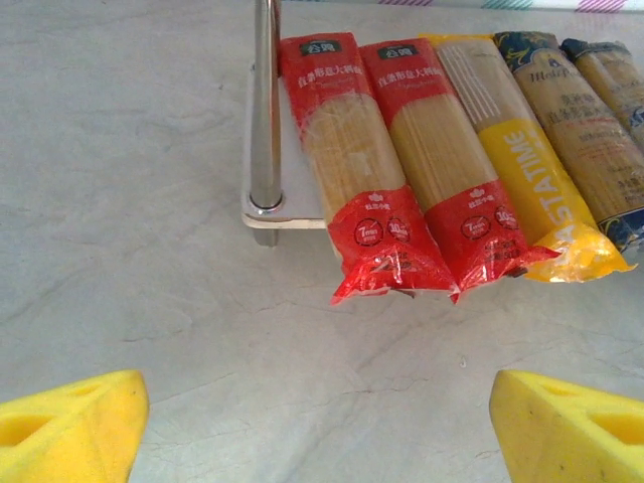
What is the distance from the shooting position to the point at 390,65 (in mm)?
383

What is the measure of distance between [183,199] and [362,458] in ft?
0.92

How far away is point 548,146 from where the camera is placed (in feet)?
1.14

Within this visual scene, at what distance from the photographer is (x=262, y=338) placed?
0.33 meters

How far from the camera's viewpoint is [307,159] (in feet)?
1.10

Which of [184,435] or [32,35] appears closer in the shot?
[184,435]

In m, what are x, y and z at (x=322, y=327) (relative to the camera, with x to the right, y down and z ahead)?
(0.006, 0.074, 0.344)

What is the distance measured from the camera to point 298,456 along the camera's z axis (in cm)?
29.4

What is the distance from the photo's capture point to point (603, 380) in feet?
1.14

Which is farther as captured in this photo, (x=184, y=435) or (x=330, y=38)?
(x=330, y=38)

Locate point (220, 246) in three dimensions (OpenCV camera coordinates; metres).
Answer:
(-0.089, 0.003, 0.371)

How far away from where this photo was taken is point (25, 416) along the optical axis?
0.228ft

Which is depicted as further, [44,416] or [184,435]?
[184,435]

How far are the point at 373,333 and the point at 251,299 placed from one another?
112mm

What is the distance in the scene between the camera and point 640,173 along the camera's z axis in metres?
0.34

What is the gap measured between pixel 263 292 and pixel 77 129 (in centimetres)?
27.4

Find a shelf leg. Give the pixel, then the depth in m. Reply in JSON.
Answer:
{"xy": [266, 101], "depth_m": 0.221}

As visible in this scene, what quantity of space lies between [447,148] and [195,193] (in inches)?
9.50
